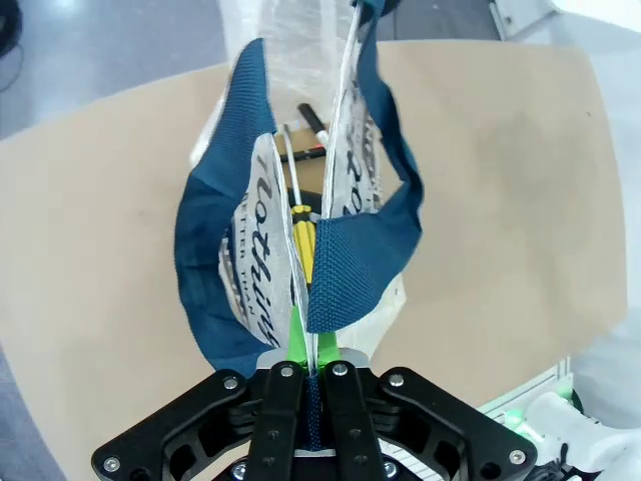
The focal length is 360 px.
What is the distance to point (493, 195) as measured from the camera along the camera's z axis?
0.457 m

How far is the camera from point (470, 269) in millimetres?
448

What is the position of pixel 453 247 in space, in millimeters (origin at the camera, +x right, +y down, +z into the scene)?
(180, -2, 442)

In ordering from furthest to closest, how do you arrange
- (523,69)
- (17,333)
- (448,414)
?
(523,69) > (17,333) > (448,414)

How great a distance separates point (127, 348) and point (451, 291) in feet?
1.340

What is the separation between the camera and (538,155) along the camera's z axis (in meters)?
0.485

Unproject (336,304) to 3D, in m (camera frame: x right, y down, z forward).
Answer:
(0.009, 0.020, 0.132)

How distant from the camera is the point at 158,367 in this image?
1.279 ft

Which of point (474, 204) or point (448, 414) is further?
point (474, 204)

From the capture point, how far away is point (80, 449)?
367mm

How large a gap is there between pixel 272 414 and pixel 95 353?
0.394 metres

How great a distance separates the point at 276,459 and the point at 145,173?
38.8 centimetres

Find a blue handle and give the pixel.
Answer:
(353,263)

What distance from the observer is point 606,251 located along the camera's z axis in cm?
53.0

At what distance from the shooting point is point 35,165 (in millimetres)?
353

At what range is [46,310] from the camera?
14.15 inches

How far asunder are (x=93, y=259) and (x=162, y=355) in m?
0.140

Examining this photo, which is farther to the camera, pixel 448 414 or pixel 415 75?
pixel 415 75

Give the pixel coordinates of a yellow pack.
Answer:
(301, 235)
